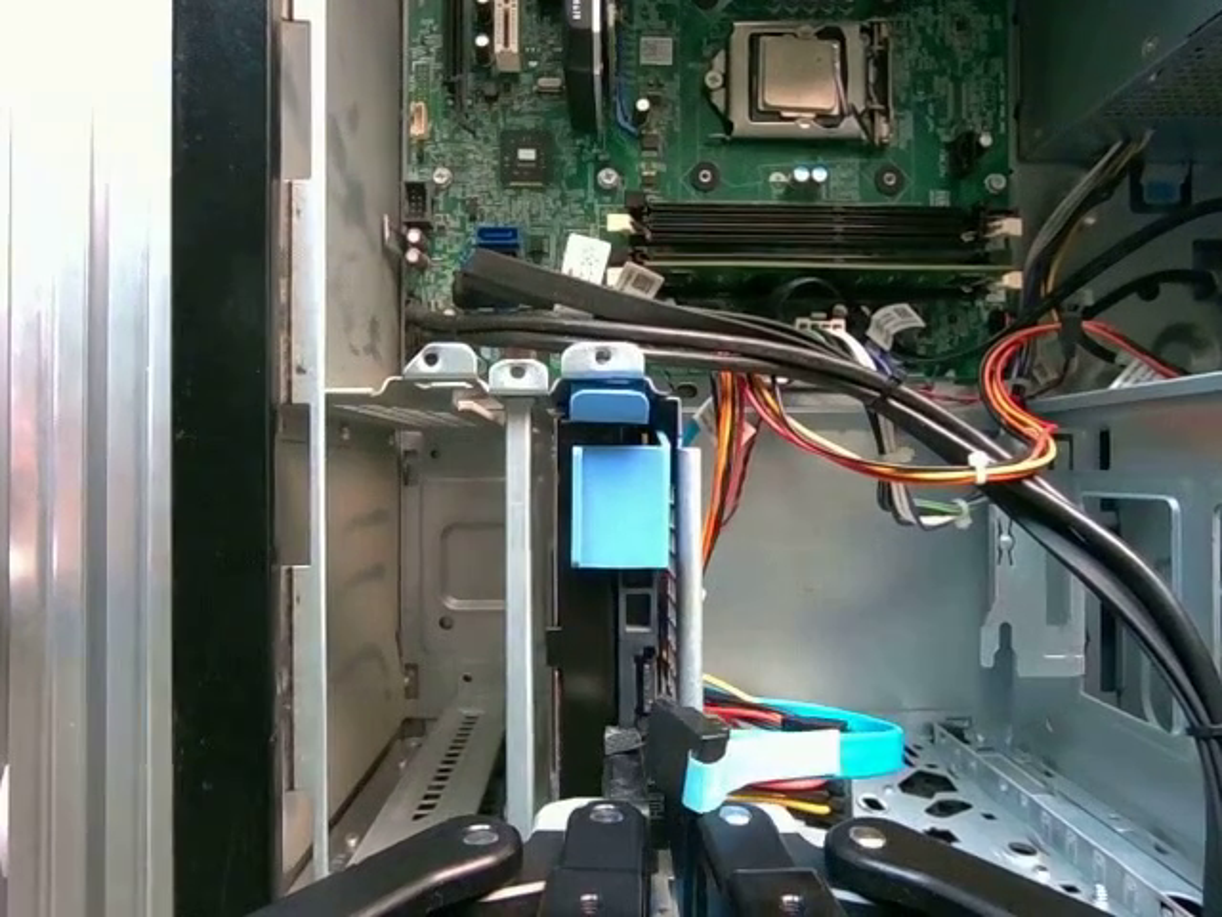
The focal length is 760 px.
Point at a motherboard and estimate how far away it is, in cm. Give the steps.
Pixel: (745, 148)
Edges: (405, 175), (1011, 175)
Span in the image = 1011 − 405 = 606 px
True span ≈ 24.4 cm
Distance from the camera = focal length × true span / span in the image = 760 × 24.4 / 606 = 30.6 cm
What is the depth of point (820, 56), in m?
0.297
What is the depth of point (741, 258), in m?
0.279
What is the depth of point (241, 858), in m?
0.140
